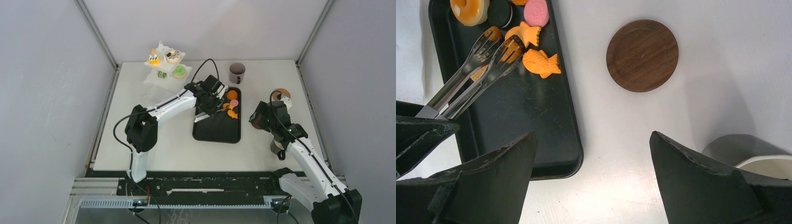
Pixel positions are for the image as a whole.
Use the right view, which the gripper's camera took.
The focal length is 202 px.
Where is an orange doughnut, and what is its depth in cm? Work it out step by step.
Location: (469, 9)
Edges: (453, 13), (487, 13)
Size in pixels = 487 - 453 = 34 px
Physical size ≈ 5.5 cm
Distance = focal length × physical size / size in pixels = 202 × 5.5 / 34 = 32.7 cm
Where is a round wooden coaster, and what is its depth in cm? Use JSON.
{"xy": [642, 55], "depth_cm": 24.9}
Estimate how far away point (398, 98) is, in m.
0.420
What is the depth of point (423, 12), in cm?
37.4
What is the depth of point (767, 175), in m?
0.218
